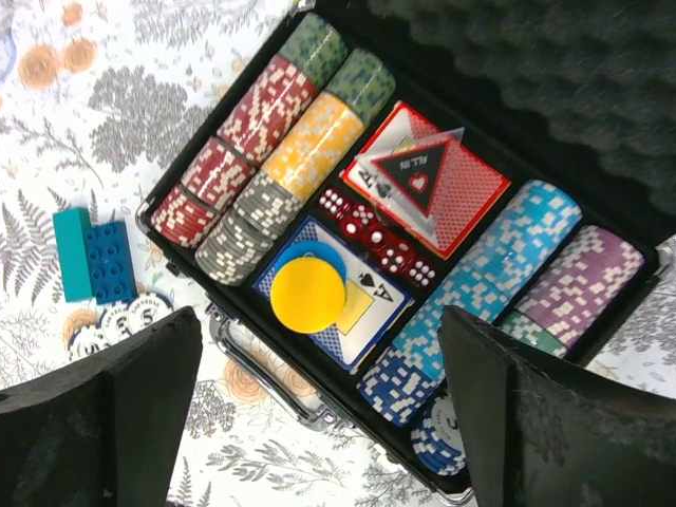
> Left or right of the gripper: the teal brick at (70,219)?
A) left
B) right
A)
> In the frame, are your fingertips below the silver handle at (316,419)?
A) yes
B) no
B)
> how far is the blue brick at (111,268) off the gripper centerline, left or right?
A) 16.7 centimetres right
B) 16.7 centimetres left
B)
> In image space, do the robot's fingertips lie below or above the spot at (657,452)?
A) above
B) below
A)
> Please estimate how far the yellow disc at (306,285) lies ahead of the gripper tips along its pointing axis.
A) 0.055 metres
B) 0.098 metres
B)
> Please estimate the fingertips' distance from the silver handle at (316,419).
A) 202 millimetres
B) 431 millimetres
A)
